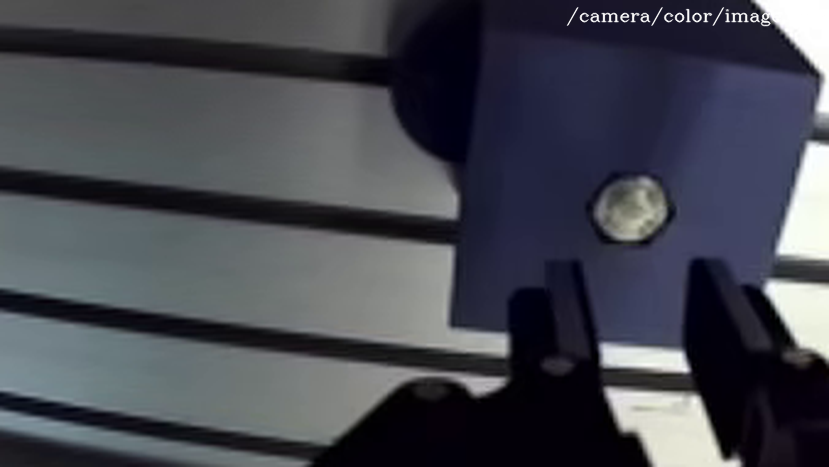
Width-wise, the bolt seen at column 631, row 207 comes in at 17 mm.
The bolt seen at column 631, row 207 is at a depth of 208 mm.
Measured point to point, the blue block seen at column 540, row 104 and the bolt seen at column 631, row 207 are 32 mm apart.
